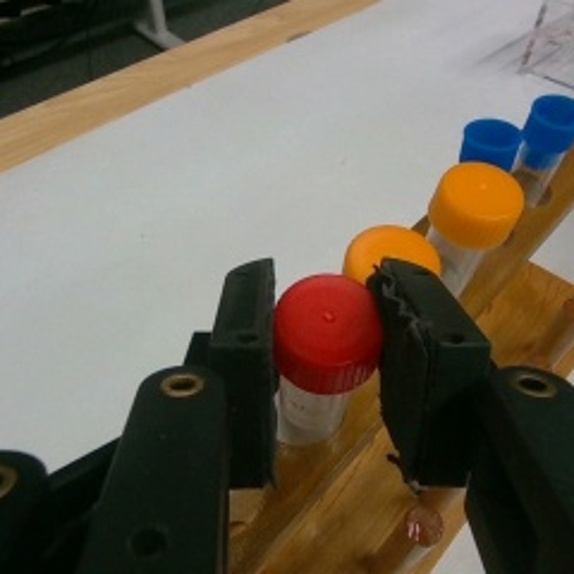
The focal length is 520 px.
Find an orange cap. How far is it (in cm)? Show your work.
Location: (477, 206)
Opposite edges: (457, 244), (495, 167)
Size in the image = √((495 − 457)² + (244 − 167)²) = 86 px
Physical size ≈ 2.1 cm
Depth = focal length × physical size ÷ size in the image = 520 × 2.1 ÷ 86 = 12.7 cm
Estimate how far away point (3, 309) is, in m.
0.263
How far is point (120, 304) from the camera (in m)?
0.265
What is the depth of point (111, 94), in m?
0.433
